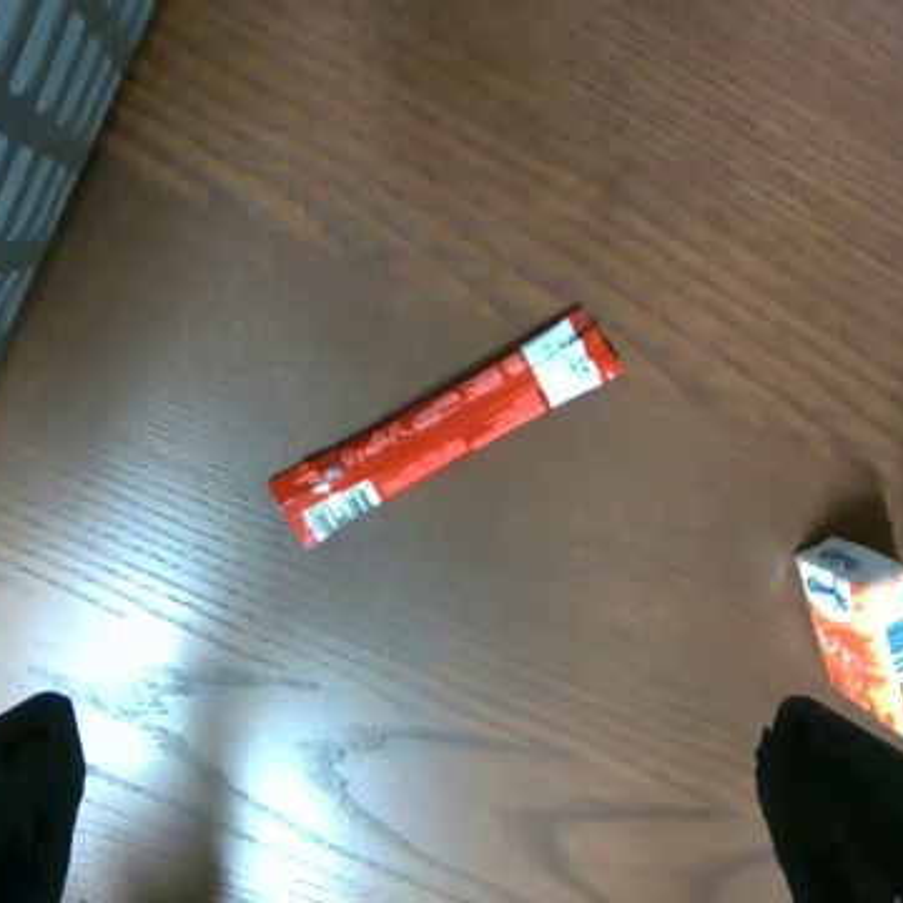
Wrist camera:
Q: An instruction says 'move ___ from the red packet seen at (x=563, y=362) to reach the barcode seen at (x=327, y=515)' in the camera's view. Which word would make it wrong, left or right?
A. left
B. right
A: B
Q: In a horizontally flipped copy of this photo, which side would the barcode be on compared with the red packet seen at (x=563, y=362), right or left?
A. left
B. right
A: B
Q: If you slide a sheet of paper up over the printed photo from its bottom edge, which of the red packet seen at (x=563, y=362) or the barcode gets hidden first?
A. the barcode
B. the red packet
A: A
